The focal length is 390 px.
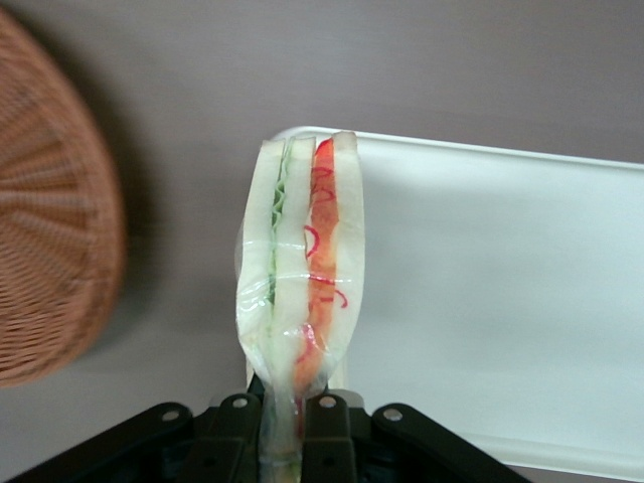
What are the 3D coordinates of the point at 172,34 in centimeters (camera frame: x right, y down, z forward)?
(-10.4, -14.5, 26.4)

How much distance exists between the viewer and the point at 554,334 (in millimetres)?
315

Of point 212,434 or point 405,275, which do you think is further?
point 405,275

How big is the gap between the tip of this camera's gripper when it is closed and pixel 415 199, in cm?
17.1

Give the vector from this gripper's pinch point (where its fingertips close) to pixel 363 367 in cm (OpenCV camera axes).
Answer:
(4.6, 5.2, 17.2)

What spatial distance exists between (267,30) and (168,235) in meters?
0.168

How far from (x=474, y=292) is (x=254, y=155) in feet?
0.657

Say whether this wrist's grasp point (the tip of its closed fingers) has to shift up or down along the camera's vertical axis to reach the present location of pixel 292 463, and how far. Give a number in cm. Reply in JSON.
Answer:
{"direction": "down", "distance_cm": 2.0}

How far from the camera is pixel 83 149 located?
231mm

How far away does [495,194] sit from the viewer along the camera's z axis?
11.14 inches

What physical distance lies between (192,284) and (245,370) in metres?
0.091

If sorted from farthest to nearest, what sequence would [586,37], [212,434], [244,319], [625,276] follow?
[625,276]
[586,37]
[244,319]
[212,434]

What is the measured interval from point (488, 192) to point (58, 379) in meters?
0.410

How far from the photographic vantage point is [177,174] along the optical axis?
293mm

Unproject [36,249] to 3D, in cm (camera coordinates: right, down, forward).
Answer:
(-22.8, 0.2, 30.6)

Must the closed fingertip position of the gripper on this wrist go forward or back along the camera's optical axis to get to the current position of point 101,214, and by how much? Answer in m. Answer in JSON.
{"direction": "forward", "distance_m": 0.081}

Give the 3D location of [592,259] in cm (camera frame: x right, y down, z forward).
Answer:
(20.2, 0.9, 29.3)

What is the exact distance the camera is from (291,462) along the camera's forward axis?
130mm

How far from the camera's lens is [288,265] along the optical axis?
0.486ft

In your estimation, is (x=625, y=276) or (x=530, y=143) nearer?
(x=530, y=143)

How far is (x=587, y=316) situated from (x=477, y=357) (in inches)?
3.57

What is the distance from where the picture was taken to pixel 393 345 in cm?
32.7

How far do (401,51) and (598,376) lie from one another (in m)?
0.304

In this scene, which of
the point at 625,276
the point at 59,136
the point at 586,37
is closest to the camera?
the point at 586,37

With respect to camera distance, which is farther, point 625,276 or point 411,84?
point 625,276

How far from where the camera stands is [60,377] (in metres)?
0.361

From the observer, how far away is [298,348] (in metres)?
0.141
